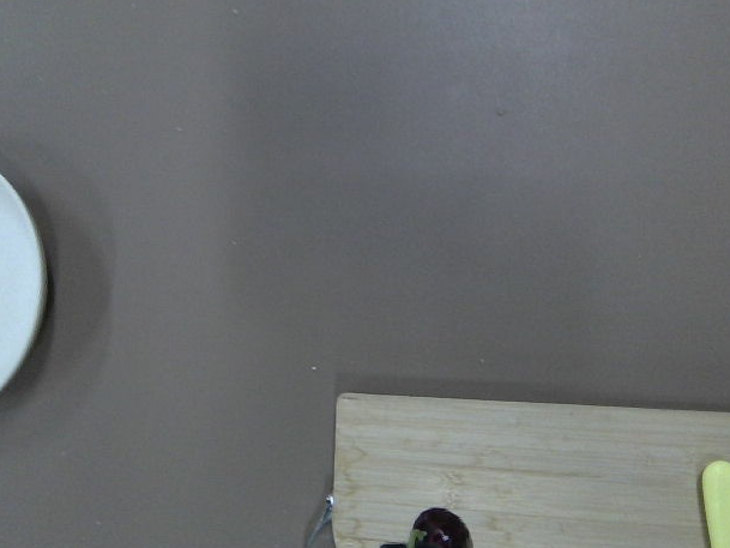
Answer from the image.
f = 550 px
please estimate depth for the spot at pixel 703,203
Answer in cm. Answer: 35.1 centimeters
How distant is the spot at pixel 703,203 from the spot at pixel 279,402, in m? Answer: 0.301 meters
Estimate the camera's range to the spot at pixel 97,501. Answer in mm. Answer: 378 millimeters
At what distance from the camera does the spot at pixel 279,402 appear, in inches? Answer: 14.6 inches
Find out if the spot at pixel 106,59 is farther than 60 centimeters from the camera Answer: No
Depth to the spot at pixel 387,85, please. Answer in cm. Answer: 38.3 centimeters
